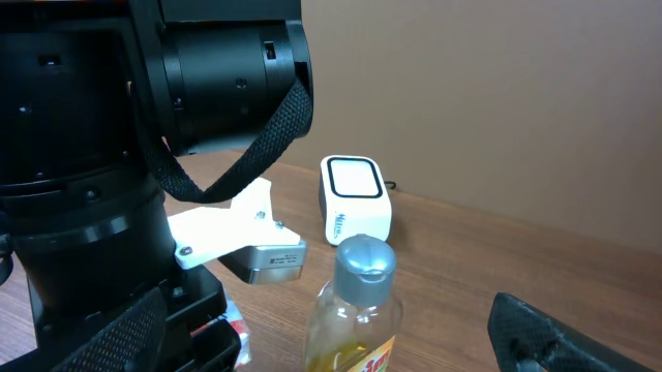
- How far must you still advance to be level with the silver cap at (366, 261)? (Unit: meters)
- 0.064 meters more.
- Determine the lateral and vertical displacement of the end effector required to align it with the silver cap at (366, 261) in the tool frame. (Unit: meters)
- The sideways and vertical offset from the gripper's axis to the silver cap at (366, 261) is 0.019 meters right and 0.033 meters down.
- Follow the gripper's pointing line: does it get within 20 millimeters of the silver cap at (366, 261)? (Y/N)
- N
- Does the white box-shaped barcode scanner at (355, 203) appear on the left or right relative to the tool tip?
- The answer is right.
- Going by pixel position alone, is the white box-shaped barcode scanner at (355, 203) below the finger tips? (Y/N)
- N.
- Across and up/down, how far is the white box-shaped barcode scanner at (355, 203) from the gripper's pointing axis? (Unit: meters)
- Move the gripper 0.034 meters right and 0.135 meters down.
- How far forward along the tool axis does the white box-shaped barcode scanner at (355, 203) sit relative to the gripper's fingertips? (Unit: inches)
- Approx. 12.7 inches.
